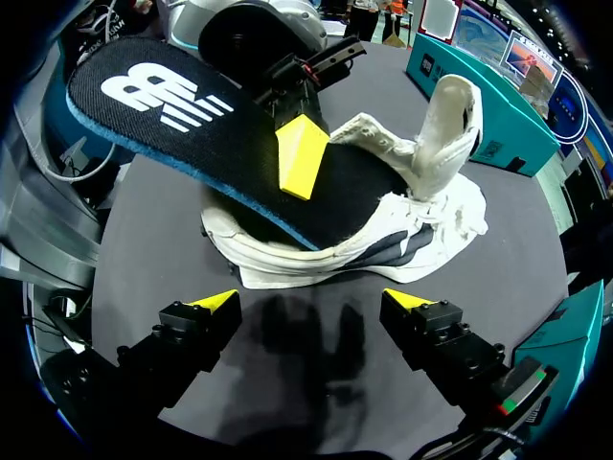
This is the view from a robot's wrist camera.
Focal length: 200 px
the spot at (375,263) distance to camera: 14 cm
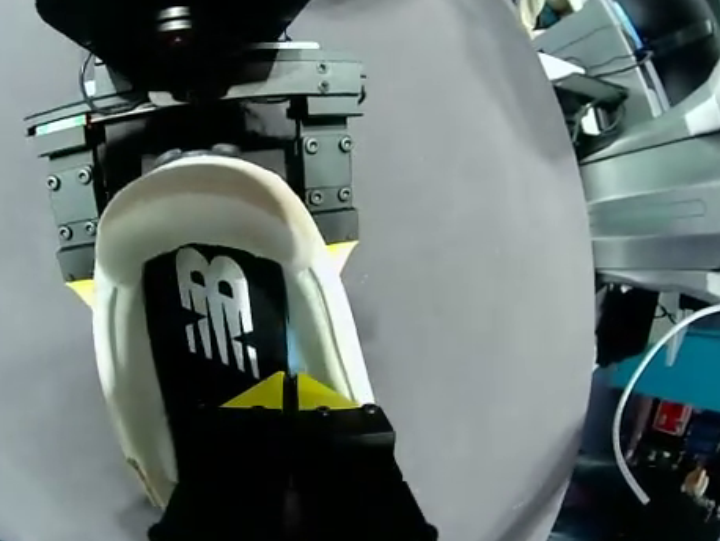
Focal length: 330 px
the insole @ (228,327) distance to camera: 12 cm
